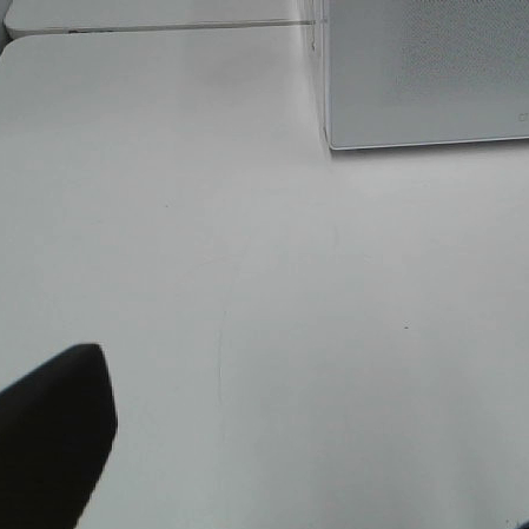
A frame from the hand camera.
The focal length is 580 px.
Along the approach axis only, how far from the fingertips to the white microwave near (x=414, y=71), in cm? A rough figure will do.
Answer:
40 cm
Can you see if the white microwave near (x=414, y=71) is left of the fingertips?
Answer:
Nope
